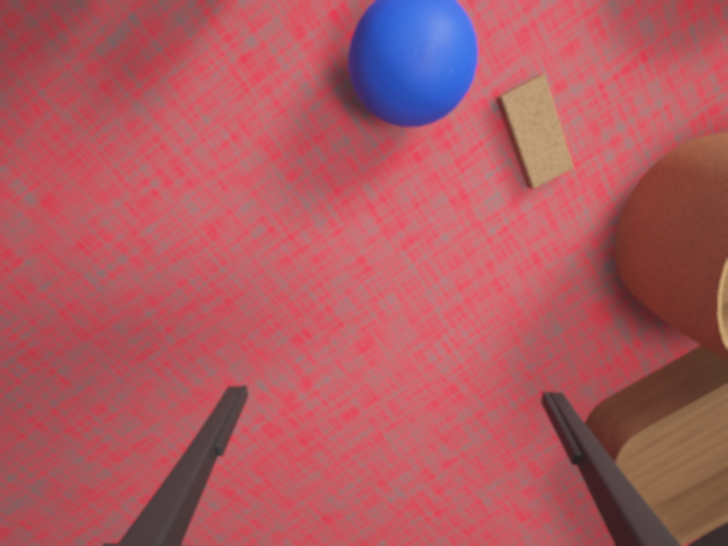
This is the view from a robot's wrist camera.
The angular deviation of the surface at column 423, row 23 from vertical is 68°.
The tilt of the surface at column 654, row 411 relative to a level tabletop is 90°.
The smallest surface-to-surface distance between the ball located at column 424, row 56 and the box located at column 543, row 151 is 34 mm.
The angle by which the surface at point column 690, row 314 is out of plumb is 1°.
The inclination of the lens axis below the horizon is 70°.
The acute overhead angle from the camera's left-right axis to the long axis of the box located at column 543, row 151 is 64°.
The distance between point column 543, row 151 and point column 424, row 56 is 119 mm.
